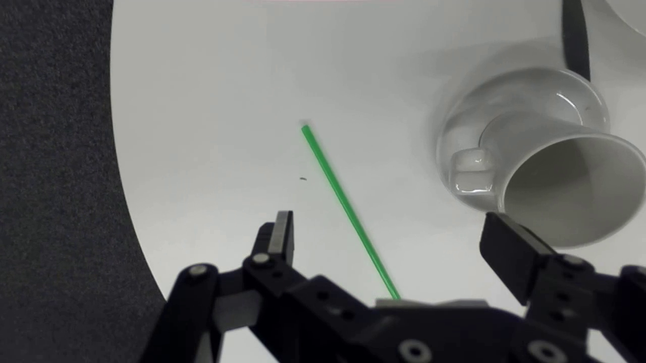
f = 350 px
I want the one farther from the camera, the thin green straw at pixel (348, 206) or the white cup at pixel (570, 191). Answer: Between the white cup at pixel (570, 191) and the thin green straw at pixel (348, 206), the one that lies farther from the camera is the thin green straw.
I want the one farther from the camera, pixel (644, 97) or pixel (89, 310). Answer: Between pixel (89, 310) and pixel (644, 97), the one that lies farther from the camera is pixel (89, 310).
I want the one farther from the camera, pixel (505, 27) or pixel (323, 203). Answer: Between pixel (323, 203) and pixel (505, 27), the one that lies farther from the camera is pixel (323, 203).
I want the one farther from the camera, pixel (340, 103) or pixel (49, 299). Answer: Between pixel (49, 299) and pixel (340, 103), the one that lies farther from the camera is pixel (49, 299).
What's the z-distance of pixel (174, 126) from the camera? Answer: In camera coordinates, pixel (174, 126) has a depth of 37.5 cm.
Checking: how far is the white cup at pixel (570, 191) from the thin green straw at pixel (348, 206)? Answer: The distance of the white cup at pixel (570, 191) from the thin green straw at pixel (348, 206) is about 19.9 cm.
